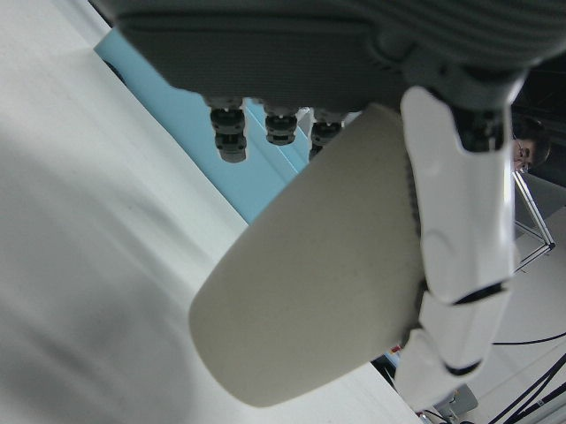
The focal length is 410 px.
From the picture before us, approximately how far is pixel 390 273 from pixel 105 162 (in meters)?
0.22

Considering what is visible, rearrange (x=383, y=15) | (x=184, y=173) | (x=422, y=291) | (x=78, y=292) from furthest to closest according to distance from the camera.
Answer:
(x=184, y=173) → (x=78, y=292) → (x=422, y=291) → (x=383, y=15)

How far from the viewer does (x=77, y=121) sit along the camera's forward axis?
0.888 feet

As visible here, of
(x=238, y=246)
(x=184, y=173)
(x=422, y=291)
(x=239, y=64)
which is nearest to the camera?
(x=239, y=64)

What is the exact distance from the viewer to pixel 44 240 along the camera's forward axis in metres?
0.17

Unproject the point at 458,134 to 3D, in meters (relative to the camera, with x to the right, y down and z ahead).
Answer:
(0.030, -0.013, 0.071)

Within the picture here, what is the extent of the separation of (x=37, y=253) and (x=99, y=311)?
0.03m

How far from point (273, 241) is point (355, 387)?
1.254ft

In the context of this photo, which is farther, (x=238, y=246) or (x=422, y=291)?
(x=238, y=246)

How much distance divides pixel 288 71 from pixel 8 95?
0.652ft

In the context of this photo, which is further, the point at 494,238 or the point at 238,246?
the point at 238,246

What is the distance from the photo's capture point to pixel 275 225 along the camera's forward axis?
0.12 metres

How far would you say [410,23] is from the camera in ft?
0.20

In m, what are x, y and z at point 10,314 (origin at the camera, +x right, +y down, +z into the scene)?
(-0.088, 0.034, 0.131)

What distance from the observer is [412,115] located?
7.9 centimetres

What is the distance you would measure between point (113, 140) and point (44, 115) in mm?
70

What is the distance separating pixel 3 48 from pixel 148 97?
0.20 metres

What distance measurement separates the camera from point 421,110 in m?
0.08

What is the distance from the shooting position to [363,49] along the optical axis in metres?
0.08

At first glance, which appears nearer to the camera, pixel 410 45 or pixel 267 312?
pixel 410 45

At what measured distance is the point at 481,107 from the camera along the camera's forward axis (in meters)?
0.07

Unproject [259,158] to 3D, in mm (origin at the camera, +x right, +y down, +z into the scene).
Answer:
(-29, -60, 477)

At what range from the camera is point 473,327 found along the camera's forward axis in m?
0.08
